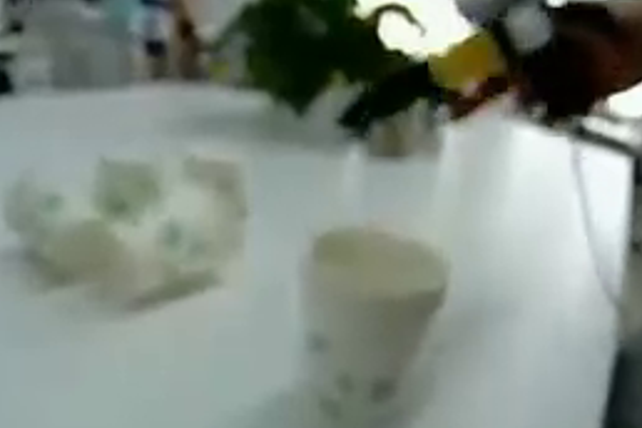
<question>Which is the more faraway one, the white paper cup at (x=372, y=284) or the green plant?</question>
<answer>The green plant.</answer>
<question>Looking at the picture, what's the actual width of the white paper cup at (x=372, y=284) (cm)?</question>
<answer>Around 6.0 cm.</answer>
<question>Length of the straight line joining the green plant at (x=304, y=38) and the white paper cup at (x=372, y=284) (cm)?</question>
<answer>Around 67.5 cm.</answer>
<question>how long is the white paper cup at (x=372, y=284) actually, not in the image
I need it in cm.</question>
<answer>Around 10.0 cm.</answer>
